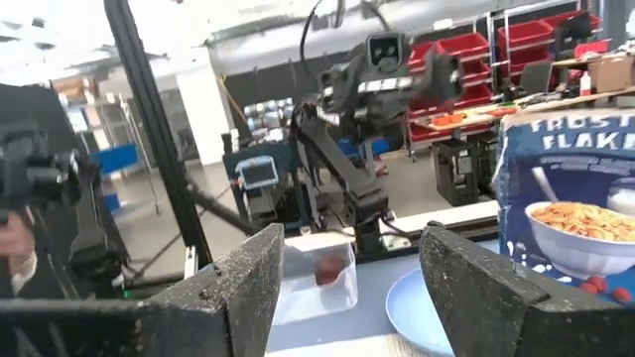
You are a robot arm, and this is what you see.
| the spoon L/R | right |
| the spoon z-depth (mm) | 423 |
